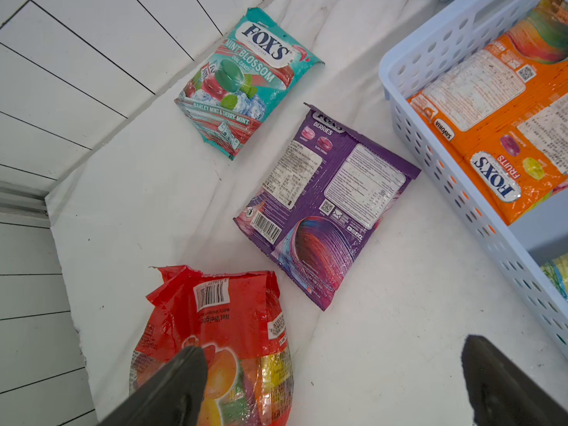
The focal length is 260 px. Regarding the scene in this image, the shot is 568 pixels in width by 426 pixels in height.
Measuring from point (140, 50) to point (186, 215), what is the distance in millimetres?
214

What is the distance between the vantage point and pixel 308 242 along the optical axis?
0.250 metres

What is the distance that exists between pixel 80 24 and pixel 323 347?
42.0 centimetres

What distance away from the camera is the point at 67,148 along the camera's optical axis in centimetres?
42.9

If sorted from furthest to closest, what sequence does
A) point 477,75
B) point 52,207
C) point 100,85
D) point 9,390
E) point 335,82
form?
point 52,207 > point 100,85 > point 9,390 > point 335,82 > point 477,75

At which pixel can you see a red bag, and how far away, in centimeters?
(230, 323), 23.9 centimeters

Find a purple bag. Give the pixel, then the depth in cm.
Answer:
[328,198], 25.0 cm

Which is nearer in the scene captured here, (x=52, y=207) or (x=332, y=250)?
(x=332, y=250)

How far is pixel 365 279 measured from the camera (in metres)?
0.248

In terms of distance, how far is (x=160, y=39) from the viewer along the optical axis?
1.193 ft

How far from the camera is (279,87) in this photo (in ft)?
0.971

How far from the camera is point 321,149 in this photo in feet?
0.854

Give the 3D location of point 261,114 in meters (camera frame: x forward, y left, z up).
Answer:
(0.304, 0.023, 0.106)

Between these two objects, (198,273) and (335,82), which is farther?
(335,82)

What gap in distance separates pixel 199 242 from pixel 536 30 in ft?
1.240

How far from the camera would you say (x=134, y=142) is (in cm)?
39.2

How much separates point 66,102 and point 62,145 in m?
0.070

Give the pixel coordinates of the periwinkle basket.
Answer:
(458, 182)

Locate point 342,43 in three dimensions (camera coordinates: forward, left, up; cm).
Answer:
(30.0, -7.0, 18.7)

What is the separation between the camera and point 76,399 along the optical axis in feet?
1.202
